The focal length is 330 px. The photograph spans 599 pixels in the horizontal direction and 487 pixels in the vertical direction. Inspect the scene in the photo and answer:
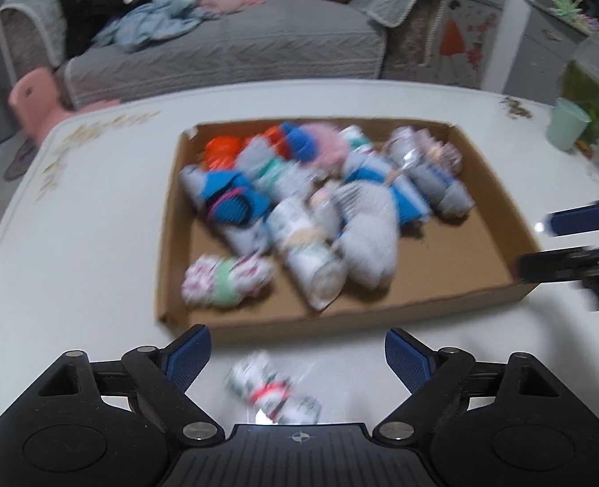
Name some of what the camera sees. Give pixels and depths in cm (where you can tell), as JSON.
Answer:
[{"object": "mint cup", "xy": [567, 124]}, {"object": "red band", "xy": [260, 393]}, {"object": "shallow cardboard box", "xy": [346, 320], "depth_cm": 22.7}]

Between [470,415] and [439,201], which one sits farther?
[439,201]

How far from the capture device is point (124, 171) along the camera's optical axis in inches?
13.26

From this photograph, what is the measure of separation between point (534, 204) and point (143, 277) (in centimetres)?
47.8

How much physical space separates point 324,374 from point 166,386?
16.9 cm

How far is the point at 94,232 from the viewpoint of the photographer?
0.28 meters

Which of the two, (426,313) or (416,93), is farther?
(416,93)

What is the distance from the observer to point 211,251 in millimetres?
271

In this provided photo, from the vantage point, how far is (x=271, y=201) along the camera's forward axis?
28.9 cm

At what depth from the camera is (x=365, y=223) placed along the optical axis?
24.5 cm

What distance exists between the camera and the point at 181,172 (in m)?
0.28

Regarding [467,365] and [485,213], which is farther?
[485,213]

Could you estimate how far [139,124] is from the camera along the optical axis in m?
0.39

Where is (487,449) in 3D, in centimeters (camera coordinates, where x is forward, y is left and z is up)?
(4.7, -3.7, -4.0)

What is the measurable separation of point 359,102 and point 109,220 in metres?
0.40

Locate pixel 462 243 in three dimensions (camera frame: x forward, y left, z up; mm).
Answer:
(301, -161, 0)

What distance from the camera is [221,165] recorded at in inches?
11.88

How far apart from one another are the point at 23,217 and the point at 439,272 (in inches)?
17.32
